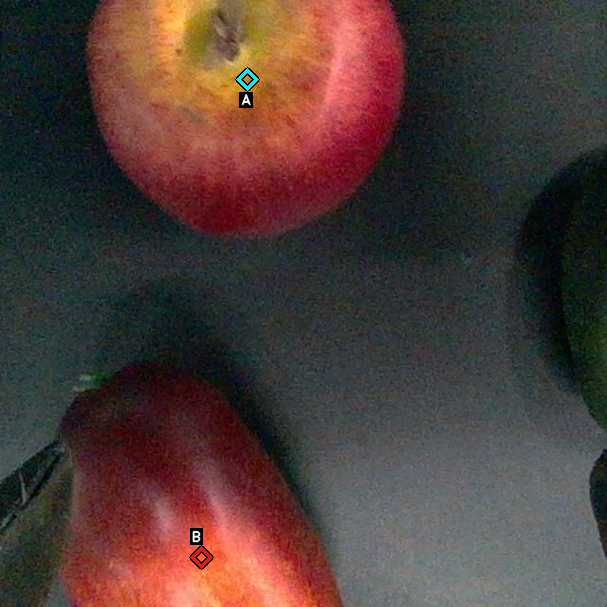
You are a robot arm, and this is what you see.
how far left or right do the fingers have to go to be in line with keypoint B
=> To be in line with keypoint B, the fingertips should slide 27 millimeters to the left.
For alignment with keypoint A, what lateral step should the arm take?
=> I need to move sideways to line up with keypoint A, and the move is 15 millimeters to the left.
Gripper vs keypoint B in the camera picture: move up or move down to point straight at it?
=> The gripper, to aim squarely at keypoint B, must move in the image down.
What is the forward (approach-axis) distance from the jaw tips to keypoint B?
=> Looking down the gripper's axis, the fingertips are behind keypoint B by 26 millimeters.
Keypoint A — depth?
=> The distance from the camera to keypoint A is 132 millimeters.
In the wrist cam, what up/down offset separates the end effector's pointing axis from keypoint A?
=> The up/down move of the end effector in its own frame that lines it up with keypoint A is 49 millimeters up.
